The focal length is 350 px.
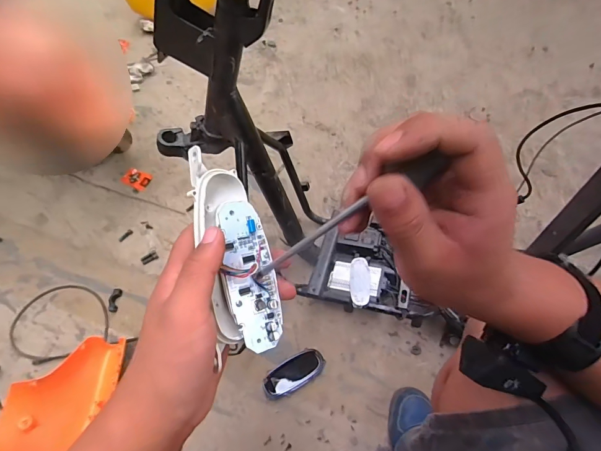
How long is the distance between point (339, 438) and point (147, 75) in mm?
1151

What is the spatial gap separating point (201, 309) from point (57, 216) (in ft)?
2.849

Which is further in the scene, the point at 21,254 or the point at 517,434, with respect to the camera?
the point at 21,254

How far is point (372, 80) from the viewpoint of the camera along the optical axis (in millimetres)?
1201

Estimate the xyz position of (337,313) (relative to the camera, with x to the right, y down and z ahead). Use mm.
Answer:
(82, 196, 783)

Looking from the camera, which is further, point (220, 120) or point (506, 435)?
point (220, 120)

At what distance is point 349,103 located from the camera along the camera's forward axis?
1.123 metres

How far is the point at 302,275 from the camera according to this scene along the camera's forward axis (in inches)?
32.54

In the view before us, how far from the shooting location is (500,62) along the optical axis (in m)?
1.284

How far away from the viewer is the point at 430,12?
142.7 cm

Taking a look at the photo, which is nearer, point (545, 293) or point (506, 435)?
point (545, 293)

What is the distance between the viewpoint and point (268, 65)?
3.955 ft

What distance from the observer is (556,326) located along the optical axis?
23.0 centimetres

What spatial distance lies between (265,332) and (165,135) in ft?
1.568

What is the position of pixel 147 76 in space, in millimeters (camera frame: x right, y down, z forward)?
(-492, -480, 1129)

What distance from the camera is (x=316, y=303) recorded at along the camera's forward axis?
0.796 m

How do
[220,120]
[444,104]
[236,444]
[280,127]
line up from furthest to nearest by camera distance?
[444,104], [280,127], [236,444], [220,120]

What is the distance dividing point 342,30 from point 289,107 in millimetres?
464

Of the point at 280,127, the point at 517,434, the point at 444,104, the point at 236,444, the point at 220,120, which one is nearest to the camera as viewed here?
the point at 517,434

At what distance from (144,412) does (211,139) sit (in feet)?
1.579

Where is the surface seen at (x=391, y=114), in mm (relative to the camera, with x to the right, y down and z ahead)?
(290, -351, 1114)

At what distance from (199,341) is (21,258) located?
851 millimetres

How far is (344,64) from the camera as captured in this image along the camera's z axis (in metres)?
1.221
